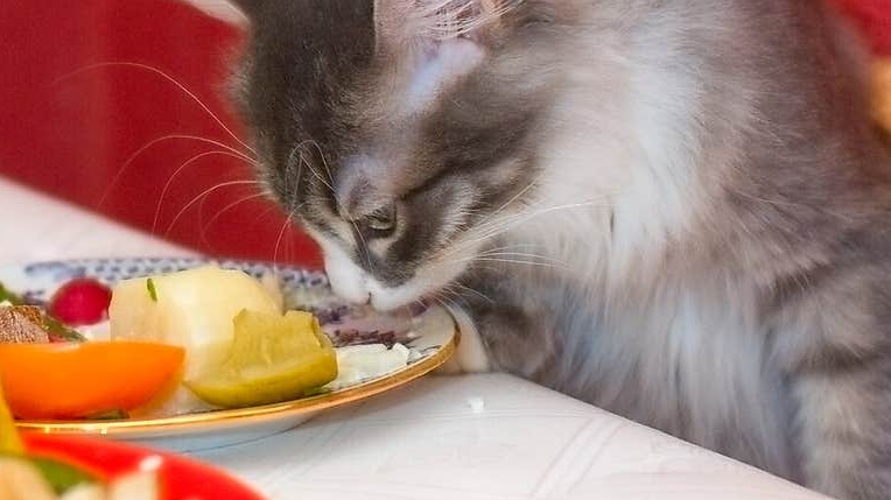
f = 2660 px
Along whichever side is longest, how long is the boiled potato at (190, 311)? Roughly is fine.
48 millimetres, roughly.
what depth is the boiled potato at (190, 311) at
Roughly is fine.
Its depth is about 746 millimetres.
